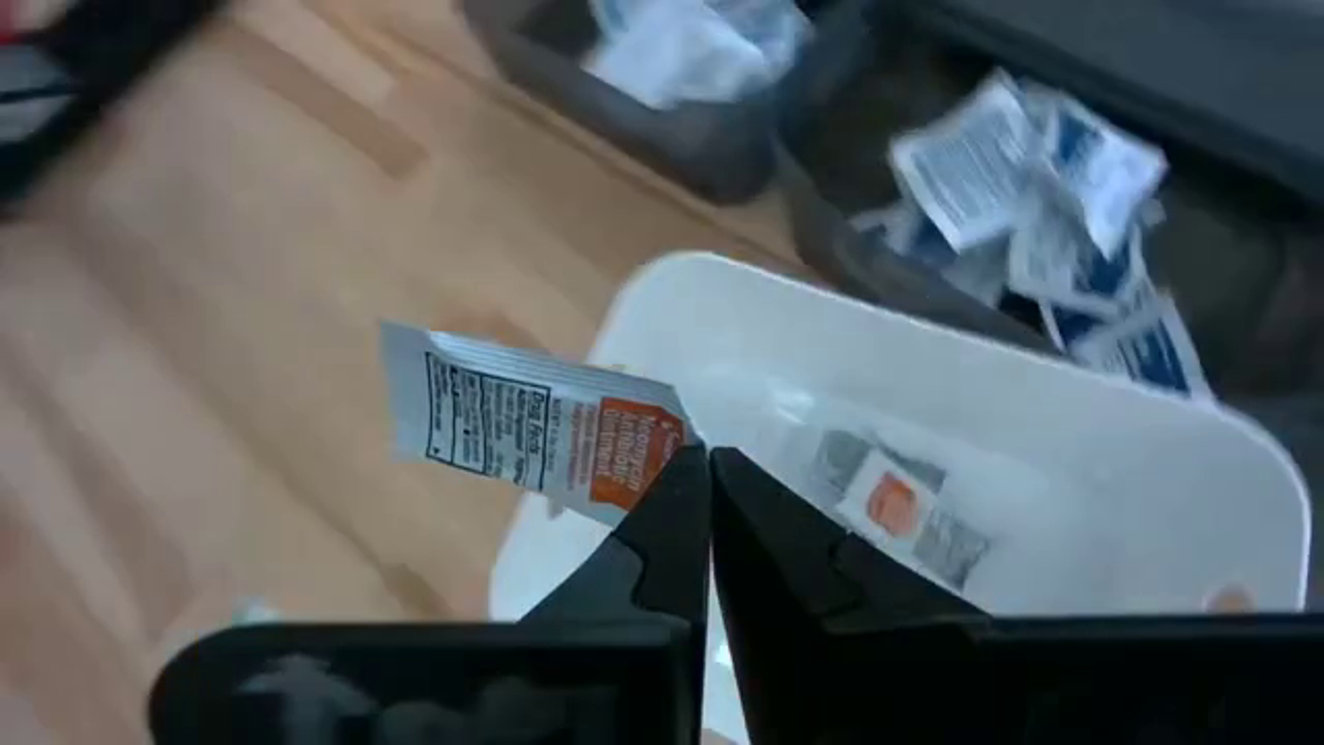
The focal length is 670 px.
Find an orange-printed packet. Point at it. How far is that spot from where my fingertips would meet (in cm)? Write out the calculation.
Where the fingertips would meet: at (723, 488), depth ≈ 10.9 cm
Orange-printed packet: at (894, 514), depth ≈ 26.3 cm
Forward = object depth - fingertip depth = 26.3 - 10.9 = 15.4 cm
Right of the fingertips ≈ 8.3 cm
Down from the fingertips ≈ 3.7 cm
Total distance = sqrt(forward^2 + right^2 + down^2) = sqrt(15.4^2 + 8.3^2 + 3.7^2) = 17.9 cm
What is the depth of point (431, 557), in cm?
29.2
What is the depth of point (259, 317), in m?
0.33
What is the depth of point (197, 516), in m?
0.31
